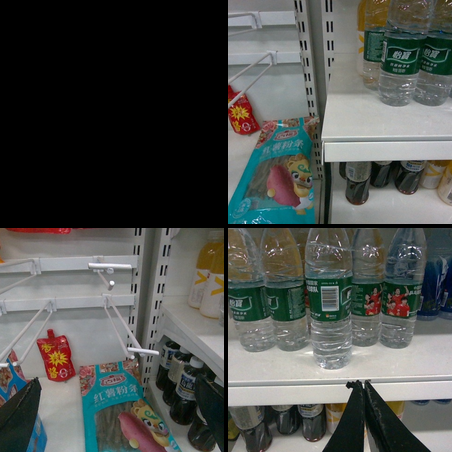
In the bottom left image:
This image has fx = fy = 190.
> Along the line the hand is pointing, how far ahead of the fingertips does the teal snack bag located at 125,414 lie? I need it in mm. Just the number.
222
> Compute the lateral displacement of the teal snack bag located at 125,414 from the center of the fingertips. I need it in mm. Just the number. Use signs: + is right.
+54
